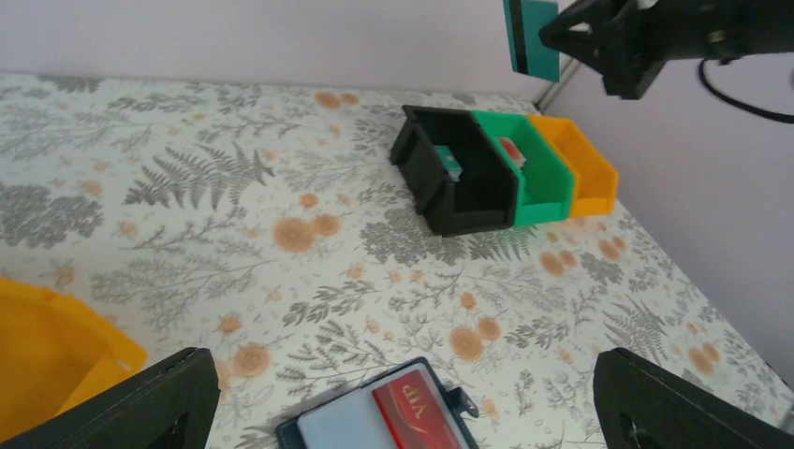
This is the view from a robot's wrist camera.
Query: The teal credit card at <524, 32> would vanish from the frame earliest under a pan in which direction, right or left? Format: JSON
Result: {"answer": "left"}
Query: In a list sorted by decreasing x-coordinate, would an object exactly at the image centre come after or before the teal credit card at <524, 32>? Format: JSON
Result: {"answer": "after"}
